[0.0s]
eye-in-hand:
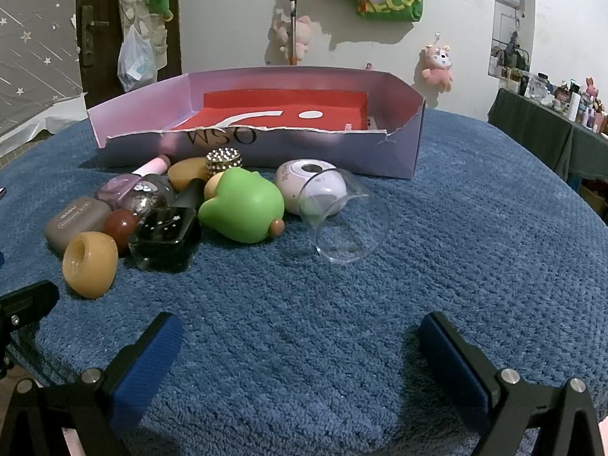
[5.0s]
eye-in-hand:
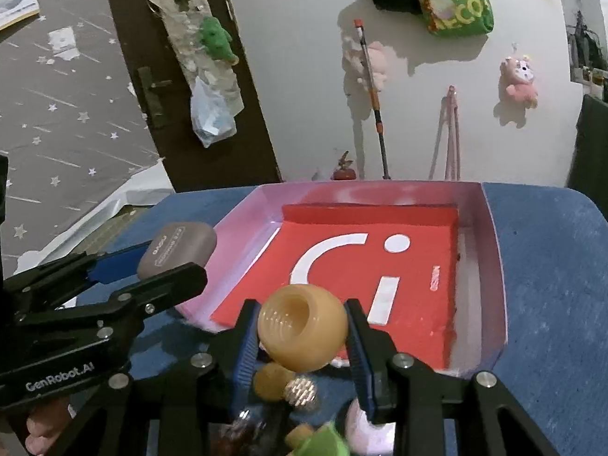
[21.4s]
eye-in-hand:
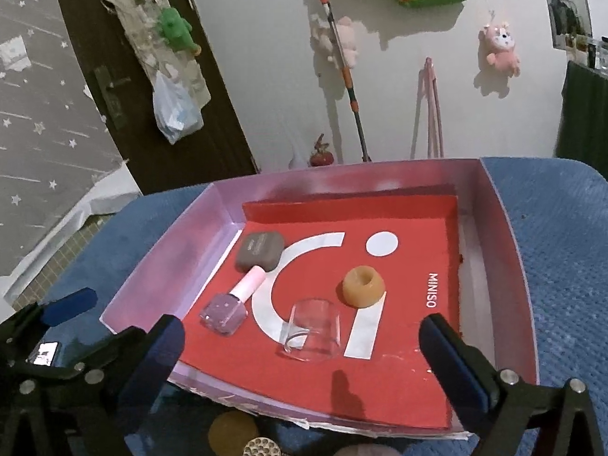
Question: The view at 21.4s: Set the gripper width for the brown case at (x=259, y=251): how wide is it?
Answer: roughly 2.0 in

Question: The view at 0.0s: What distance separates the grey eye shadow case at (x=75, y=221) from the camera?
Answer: Around 5.8 in.

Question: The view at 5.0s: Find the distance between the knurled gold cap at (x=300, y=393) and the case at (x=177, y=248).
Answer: My estimate is 5.5 in.

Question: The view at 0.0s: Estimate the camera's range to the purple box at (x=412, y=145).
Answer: About 7.9 in from the camera.

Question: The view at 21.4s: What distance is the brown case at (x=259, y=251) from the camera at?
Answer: About 11.8 in.

